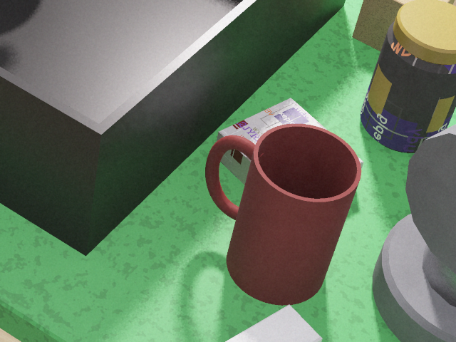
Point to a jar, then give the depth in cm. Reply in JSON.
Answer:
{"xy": [413, 78], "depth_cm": 89.2}

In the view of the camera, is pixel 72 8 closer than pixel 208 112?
No

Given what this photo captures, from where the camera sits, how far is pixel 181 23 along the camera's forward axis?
1017 mm

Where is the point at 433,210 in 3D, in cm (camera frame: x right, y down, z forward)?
(13.3, 2.6, 74.9)

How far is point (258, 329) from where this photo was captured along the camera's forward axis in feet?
2.405

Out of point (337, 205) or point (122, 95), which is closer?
point (337, 205)

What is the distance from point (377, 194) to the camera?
35.93 inches

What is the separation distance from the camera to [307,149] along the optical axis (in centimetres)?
80.5

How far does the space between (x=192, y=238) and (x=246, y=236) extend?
2.69 inches

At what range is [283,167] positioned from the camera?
0.817m

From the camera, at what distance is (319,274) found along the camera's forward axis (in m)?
0.808

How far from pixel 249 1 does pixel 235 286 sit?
213mm

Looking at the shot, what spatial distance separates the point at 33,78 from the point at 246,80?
0.566 ft

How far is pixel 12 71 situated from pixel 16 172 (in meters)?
0.156

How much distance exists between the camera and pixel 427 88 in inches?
35.23

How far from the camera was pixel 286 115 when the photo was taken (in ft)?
3.014

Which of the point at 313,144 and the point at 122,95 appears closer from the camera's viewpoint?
the point at 313,144

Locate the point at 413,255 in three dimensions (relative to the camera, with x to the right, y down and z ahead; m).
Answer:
(0.132, 0.060, 0.824)
